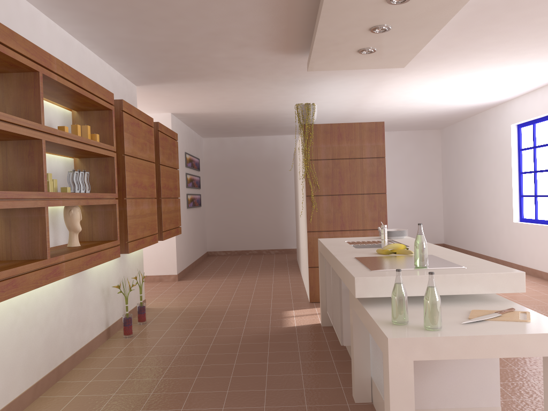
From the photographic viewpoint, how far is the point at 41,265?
234 centimetres

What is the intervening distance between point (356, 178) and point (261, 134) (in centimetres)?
476

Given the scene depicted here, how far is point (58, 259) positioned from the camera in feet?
8.27

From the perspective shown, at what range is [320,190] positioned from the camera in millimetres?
5304

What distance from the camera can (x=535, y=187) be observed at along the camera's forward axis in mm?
6551

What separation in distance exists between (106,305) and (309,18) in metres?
2.93

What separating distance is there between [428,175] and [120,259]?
728cm

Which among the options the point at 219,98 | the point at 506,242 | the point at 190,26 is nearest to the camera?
the point at 190,26

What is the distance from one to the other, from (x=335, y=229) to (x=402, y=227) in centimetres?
512

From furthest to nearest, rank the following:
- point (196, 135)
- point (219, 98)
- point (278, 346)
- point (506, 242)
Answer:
point (196, 135) → point (506, 242) → point (219, 98) → point (278, 346)

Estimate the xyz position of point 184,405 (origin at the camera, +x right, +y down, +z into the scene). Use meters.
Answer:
(-0.52, 1.17, 2.78)

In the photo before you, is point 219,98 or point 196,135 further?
point 196,135

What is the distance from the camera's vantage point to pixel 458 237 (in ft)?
30.1

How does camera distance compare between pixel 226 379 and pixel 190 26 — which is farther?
pixel 190 26

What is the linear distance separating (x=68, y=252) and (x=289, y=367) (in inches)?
65.8

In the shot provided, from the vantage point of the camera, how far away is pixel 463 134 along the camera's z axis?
8.75m

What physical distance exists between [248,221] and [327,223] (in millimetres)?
4871

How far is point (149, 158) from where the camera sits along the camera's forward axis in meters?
4.37

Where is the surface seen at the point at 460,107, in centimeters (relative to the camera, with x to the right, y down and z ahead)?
(292, -153, 743)

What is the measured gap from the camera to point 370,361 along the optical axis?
8.99 feet

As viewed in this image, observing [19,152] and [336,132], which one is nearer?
[19,152]

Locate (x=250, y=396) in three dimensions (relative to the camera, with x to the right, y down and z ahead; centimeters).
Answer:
(-14, 116, 288)

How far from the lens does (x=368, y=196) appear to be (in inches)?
209
